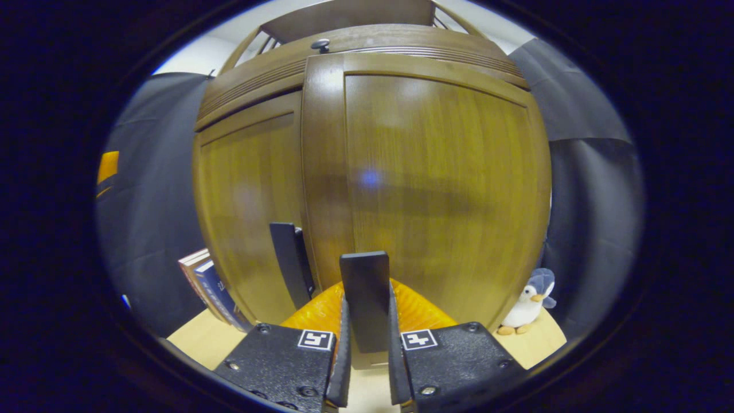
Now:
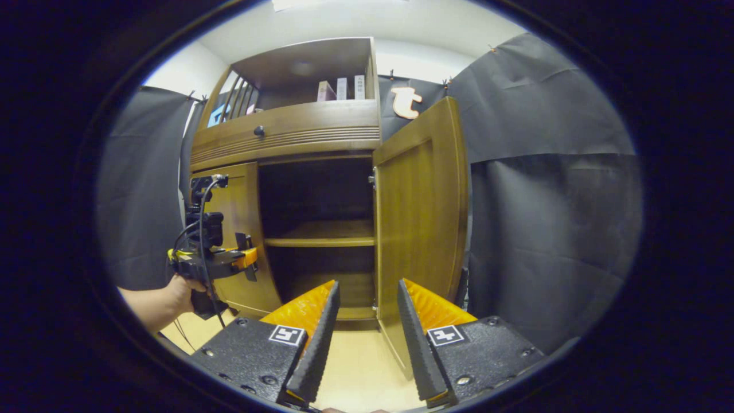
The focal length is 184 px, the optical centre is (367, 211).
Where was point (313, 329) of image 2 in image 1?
on the gripper
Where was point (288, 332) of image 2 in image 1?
on the gripper
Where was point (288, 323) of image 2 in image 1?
on the gripper
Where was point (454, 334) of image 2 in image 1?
on the gripper
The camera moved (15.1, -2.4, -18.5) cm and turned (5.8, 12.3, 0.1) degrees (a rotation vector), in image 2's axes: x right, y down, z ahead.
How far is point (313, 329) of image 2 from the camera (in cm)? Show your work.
Same point in image 1: it moves with the camera, so can't triangulate
Estimated depth ≈ 7.4 cm
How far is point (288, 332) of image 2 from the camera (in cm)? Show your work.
Same point in image 1: it moves with the camera, so can't triangulate
Estimated depth ≈ 6.1 cm
